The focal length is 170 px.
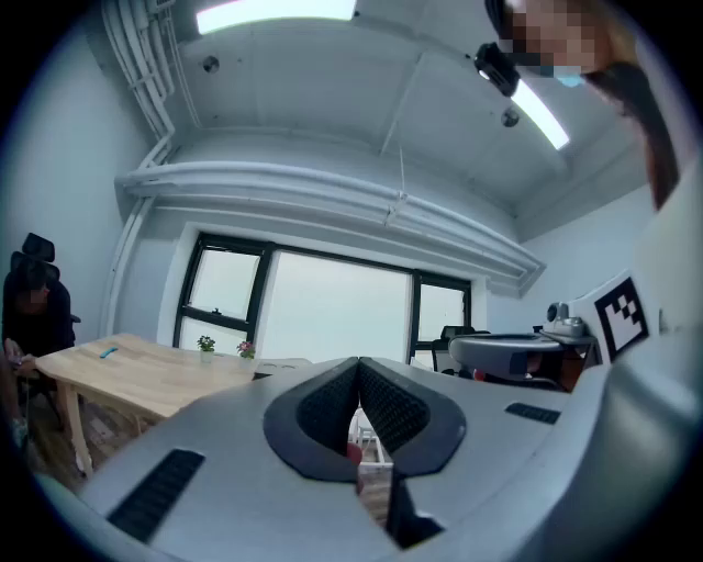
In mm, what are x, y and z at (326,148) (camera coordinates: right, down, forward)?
(-311, -1528, 1616)

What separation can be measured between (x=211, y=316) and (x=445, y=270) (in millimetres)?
2616

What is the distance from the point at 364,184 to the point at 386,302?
1219 mm

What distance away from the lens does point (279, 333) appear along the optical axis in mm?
1537

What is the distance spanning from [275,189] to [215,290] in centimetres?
122.9

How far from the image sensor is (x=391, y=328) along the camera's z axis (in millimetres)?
1767

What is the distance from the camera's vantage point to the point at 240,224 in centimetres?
135.5

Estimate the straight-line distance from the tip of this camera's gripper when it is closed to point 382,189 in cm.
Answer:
121.6

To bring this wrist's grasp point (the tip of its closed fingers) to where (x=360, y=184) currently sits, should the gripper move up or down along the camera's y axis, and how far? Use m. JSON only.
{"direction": "up", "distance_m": 0.715}

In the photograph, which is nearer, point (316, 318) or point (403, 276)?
point (316, 318)

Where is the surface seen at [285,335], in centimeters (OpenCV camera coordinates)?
(-68.5, 55.3, 154.3)

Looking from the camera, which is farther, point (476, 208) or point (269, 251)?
point (476, 208)

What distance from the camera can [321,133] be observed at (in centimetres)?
161.3

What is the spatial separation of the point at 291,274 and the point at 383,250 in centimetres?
97.6

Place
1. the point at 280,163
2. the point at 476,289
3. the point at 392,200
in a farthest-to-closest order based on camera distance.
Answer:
the point at 476,289, the point at 280,163, the point at 392,200

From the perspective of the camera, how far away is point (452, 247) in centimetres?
173.4

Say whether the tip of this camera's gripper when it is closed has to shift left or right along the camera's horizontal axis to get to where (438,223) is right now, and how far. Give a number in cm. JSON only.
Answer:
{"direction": "right", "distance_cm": 76.2}

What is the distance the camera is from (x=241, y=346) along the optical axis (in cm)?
82.0

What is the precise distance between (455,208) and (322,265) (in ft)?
5.865

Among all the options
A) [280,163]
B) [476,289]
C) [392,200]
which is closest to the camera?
[392,200]

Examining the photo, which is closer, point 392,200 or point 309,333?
point 392,200

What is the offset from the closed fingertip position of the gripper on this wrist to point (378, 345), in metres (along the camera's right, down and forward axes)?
(0.258, 0.648, 1.593)

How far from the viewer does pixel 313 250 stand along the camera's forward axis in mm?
1730

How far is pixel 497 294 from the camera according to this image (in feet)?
5.946

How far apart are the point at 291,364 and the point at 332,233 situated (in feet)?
3.802

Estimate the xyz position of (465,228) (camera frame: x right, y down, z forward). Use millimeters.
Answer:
(1005, -464, 1298)

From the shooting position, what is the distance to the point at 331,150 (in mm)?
1620
